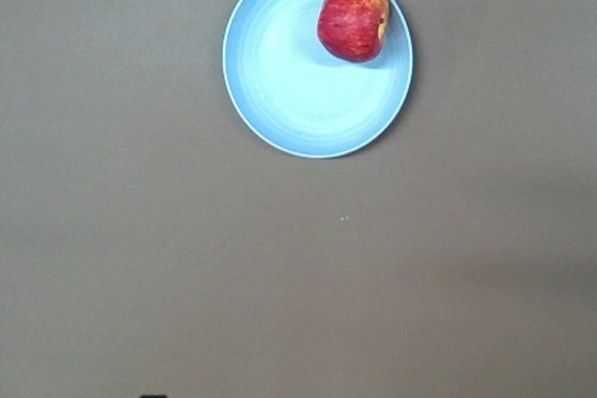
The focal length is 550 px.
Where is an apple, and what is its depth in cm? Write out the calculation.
Location: (353, 20)
Edges: (319, 12), (385, 29)
Size in the image = √((385 − 319)² + (29 − 12)²) = 68 px
True size ≈ 6.3 cm
Distance from the camera = focal length × true size ÷ size in the image = 550 × 6.3 ÷ 68 = 51.0 cm
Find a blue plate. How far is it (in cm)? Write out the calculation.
Location: (315, 105)
Edges: (223, 58), (412, 58)
Size in the image = 412 − 223 = 189 px
True size ≈ 19.9 cm
Distance from the camera = focal length × true size ÷ size in the image = 550 × 19.9 ÷ 189 = 57.9 cm
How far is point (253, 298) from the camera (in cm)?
65.7
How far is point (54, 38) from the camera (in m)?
0.607
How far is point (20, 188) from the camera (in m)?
0.651
